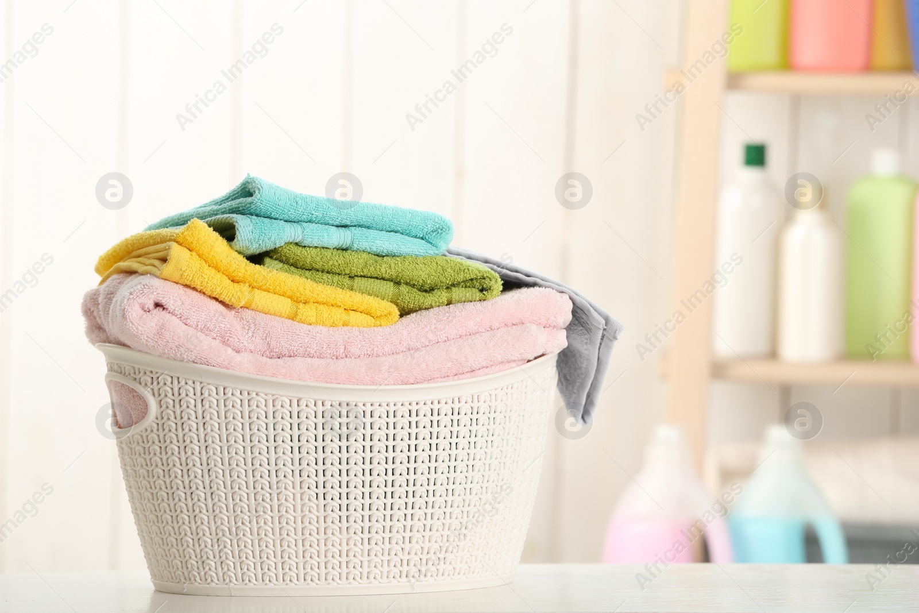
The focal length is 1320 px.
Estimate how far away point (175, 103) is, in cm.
194.8
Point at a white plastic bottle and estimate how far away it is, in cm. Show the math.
Location: (755, 259)
Edges: (742, 357), (755, 145)
Size in pixels = √((755 - 742)² + (357 - 145)²) = 212 px
Physical size ≈ 30.1 cm
Distance = focal length · physical size / size in pixels = 1320 · 30.1 / 212 = 187.4 cm
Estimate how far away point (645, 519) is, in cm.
178.9
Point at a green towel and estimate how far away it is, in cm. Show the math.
Location: (390, 276)
Edges: (263, 259), (500, 290)
Size in pixels = √((500 - 263)² + (290 - 259)²) = 239 px
Physical size ≈ 20.0 cm
Distance = focal length · physical size / size in pixels = 1320 · 20.0 / 239 = 110.5 cm
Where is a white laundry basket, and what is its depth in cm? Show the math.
Location: (328, 477)
Edges: (122, 473), (537, 481)
Size in pixels = √((537 - 122)² + (481 - 473)²) = 415 px
Physical size ≈ 33.1 cm
Distance = focal length · physical size / size in pixels = 1320 · 33.1 / 415 = 105.3 cm
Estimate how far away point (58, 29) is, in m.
1.92
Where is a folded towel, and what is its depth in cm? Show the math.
Location: (325, 347)
Edges: (87, 326), (564, 344)
Size in pixels = √((564 - 87)² + (344 - 326)²) = 477 px
Physical size ≈ 37.8 cm
Distance = focal length · physical size / size in pixels = 1320 · 37.8 / 477 = 104.6 cm
